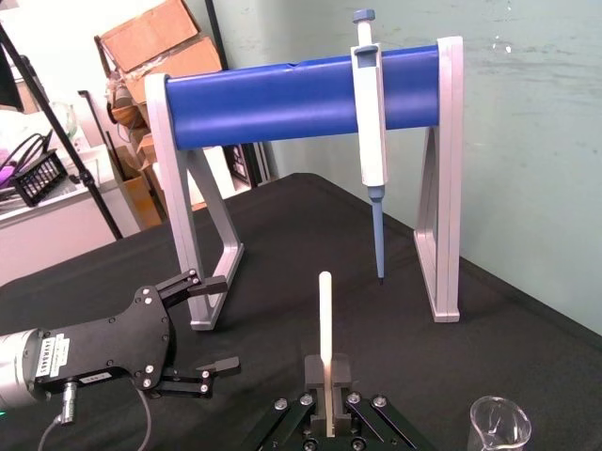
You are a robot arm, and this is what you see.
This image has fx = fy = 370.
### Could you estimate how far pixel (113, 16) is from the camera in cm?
202.2 centimetres

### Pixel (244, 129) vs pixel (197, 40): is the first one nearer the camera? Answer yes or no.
yes

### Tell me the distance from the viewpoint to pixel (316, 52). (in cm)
106.0 centimetres

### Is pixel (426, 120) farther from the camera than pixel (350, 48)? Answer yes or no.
no

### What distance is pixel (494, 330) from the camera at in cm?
38.9 centimetres

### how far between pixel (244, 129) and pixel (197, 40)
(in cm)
140.6 centimetres

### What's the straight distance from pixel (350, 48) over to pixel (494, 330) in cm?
76.0 centimetres

